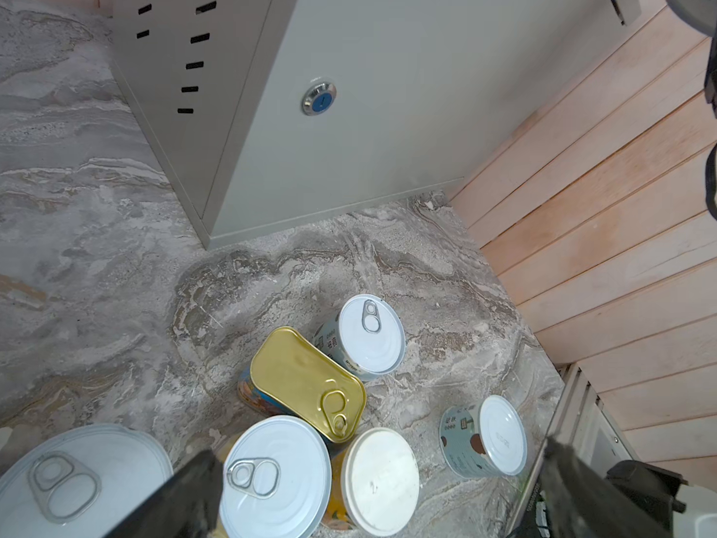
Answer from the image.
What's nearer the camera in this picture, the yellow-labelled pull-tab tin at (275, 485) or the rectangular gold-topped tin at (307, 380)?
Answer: Should be the yellow-labelled pull-tab tin.
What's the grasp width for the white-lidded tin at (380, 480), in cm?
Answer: About 6.9 cm across.
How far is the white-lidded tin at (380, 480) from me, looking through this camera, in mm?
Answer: 240 mm, roughly.
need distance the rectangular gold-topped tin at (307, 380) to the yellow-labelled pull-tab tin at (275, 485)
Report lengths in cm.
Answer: They're about 7.3 cm apart.
